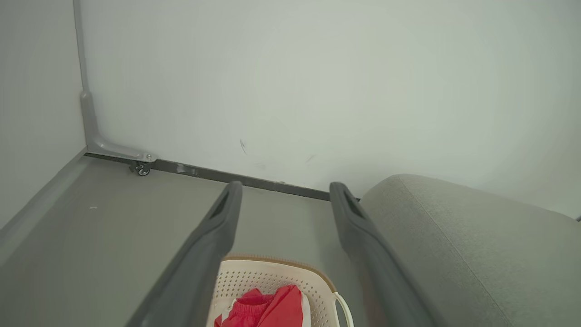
### depth from camera for the surface at <104, 183>
I need it in cm. Format: JSON
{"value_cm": 69.3}

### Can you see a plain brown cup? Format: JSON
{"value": false}

### Give the pixel coordinates of a grey seat. Format: JSON
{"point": [472, 245]}

